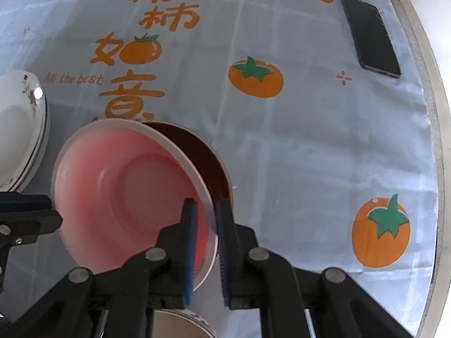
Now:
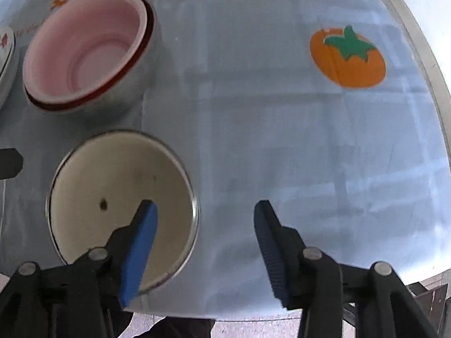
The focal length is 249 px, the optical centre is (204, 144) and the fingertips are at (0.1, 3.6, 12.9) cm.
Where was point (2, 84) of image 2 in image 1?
[34, 161]
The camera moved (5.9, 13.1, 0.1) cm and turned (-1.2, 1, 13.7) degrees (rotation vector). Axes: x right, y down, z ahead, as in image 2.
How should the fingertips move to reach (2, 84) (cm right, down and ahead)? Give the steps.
Same point in image 1: (34, 161)
Lens distortion: too large to triangulate
Estimated depth ≈ 20.8 cm
Right of the camera ≈ -23.0 cm
Down from the camera ≈ -6.8 cm
Offset = (right, down, depth) - fingertips = (-23.0, -6.8, 20.8) - (0.1, 3.6, 12.9) = (-23.1, -10.4, 7.9) cm
Is that point where the fingertips would close? no
